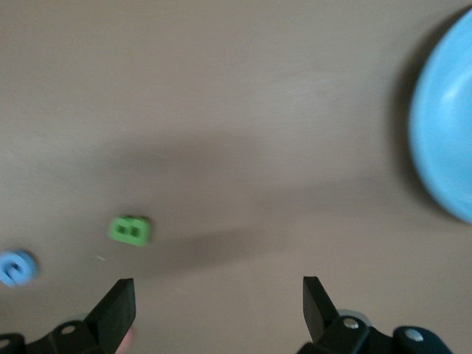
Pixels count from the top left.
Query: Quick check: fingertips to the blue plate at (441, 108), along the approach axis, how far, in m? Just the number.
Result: 0.090
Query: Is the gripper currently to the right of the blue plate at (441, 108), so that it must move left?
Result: No
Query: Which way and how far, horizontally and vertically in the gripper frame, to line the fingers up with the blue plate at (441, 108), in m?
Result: 0.186 right; 0.109 up
